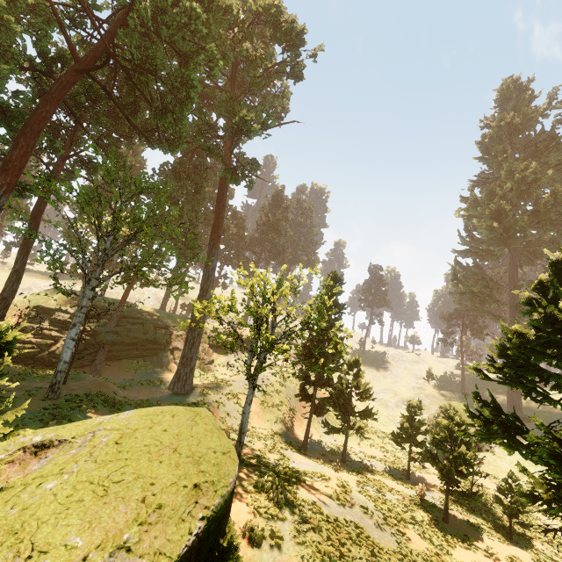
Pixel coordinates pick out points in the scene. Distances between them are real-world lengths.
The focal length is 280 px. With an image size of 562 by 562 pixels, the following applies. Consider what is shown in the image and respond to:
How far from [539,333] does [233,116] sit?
23879 millimetres

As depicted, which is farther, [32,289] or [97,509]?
[32,289]

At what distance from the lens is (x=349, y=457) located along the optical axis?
25328 millimetres

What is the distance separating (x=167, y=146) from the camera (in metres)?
22.7

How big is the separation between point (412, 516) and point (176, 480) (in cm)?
1679

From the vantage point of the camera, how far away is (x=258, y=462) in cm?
1439

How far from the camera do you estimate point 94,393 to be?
66.5ft

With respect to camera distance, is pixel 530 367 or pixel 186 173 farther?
pixel 186 173

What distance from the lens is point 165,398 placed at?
2436 cm

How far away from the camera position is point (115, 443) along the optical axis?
19.4 feet

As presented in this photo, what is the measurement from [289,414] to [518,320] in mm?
43872

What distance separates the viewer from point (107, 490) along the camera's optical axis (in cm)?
450

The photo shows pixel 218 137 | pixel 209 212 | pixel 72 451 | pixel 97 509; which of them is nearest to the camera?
pixel 97 509

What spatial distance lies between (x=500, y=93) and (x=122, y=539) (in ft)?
276

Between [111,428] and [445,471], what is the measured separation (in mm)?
17987

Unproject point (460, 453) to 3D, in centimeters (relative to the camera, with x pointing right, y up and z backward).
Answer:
(1037, -997, -1623)

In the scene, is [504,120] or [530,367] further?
[504,120]

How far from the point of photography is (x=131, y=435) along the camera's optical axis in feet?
20.4

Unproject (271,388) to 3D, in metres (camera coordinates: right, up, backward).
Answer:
(-0.96, -11.21, -29.28)

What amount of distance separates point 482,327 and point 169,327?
191 ft

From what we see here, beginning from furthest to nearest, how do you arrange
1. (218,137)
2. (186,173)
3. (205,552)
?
(186,173) → (218,137) → (205,552)

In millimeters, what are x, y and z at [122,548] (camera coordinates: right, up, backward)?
(-2073, -3498, -3676)

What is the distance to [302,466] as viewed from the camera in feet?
61.2
